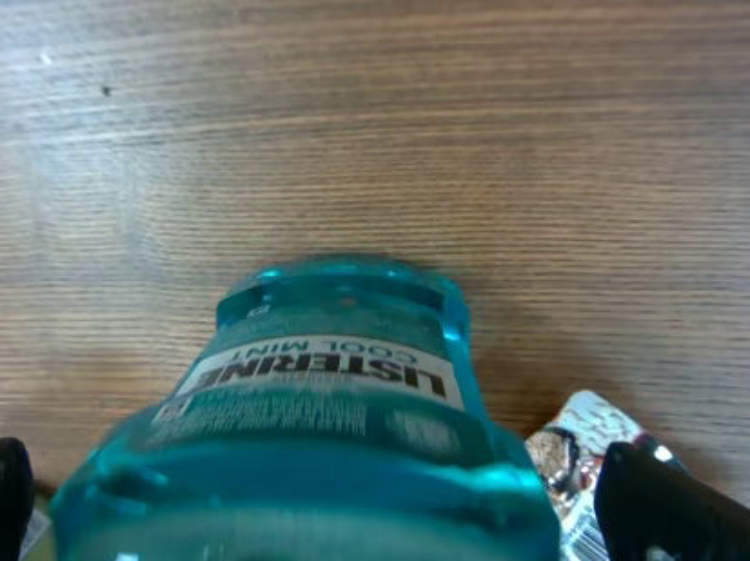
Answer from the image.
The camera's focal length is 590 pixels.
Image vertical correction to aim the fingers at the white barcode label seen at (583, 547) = down
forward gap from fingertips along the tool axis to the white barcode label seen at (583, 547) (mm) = 58
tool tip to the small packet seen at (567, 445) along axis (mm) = 70
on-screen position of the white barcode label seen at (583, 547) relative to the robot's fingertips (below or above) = below
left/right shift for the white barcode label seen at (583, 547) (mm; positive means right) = +85
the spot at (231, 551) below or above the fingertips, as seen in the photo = below
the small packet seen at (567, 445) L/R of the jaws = right
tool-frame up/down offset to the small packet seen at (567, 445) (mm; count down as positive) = +59
